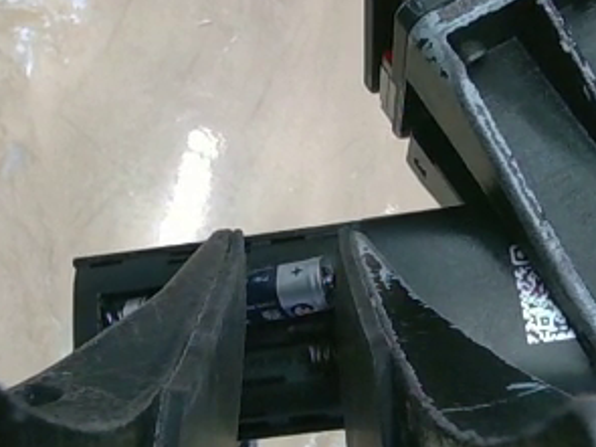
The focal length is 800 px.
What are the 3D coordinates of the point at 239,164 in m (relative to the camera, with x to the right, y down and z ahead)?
(-0.032, -0.033, 0.438)

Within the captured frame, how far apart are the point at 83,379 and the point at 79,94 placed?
35.8 centimetres

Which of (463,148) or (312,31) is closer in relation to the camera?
(463,148)

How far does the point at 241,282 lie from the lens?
141 mm

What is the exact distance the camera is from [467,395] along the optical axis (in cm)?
7.6

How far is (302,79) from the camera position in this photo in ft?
1.529

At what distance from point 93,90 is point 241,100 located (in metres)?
0.082

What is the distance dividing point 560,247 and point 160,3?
35.5cm

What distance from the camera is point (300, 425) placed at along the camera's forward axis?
0.500 ft

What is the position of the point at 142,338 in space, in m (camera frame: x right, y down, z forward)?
(-0.018, 0.013, 0.094)

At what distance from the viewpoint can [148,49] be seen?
436mm

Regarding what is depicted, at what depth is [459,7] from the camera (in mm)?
138

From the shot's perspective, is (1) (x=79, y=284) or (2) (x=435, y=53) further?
(1) (x=79, y=284)

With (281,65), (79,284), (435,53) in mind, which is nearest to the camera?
(435,53)

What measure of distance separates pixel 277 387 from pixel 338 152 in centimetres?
31.9

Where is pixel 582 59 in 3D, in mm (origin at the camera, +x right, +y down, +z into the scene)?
(51, -29, 140)

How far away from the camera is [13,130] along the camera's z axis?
0.397 m

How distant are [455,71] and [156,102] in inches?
12.34

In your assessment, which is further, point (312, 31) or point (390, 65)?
point (312, 31)

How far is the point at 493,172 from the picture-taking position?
14.1cm

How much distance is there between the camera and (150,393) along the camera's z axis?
0.252ft

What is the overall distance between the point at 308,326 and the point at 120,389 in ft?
0.257

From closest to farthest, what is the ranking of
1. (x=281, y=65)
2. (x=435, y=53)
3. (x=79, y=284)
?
1. (x=435, y=53)
2. (x=79, y=284)
3. (x=281, y=65)
